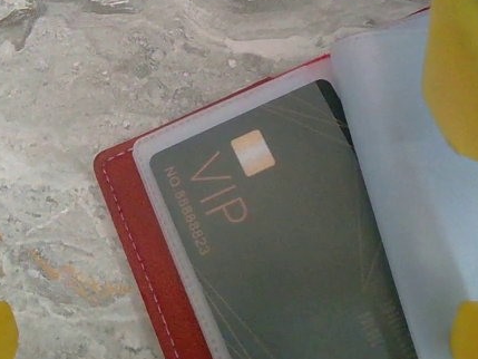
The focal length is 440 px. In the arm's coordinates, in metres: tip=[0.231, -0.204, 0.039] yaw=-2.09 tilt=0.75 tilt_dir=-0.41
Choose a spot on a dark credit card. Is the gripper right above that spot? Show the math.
Dark credit card: at (263, 192)
Going straight down, the gripper lands at: (237, 323)
Offset right in the image ≈ 0.007 m
Offset up in the image ≈ 0.032 m
Image right, in the arm's axes = (cos(yaw), sin(yaw)) = (cos(-2.09), sin(-2.09)) = (-0.496, -0.868)
Image up, in the arm's axes = (-sin(yaw), cos(yaw)) = (0.868, -0.496)
Move = offset right × image right + offset up × image up = 0.007 × (-0.496, -0.868) + 0.032 × (0.868, -0.496) = (0.024, -0.022) m
New position = tip + move = (0.231, -0.204) + (0.024, -0.022) = (0.255, -0.226) m
Distance to move = √(0.024² + (-0.022)²) = 0.033 m
Lined up (within 0.02 m)? 0.033 ≥ 0.02, so no
